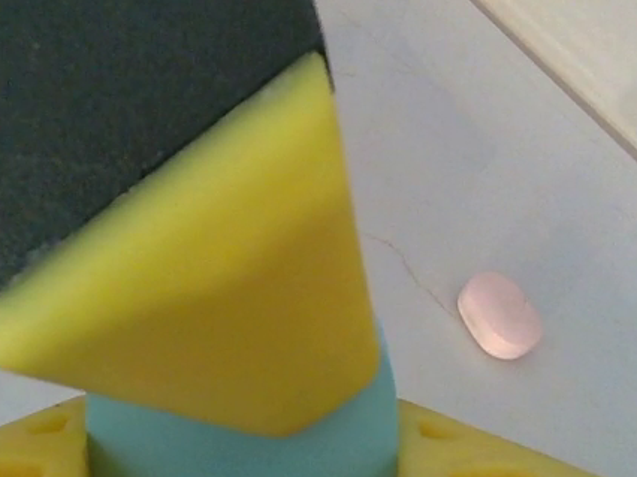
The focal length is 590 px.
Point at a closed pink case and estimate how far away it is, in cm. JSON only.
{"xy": [500, 316], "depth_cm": 38.5}
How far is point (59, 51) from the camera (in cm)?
4.4
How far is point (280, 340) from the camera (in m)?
0.060
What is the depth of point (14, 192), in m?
0.047
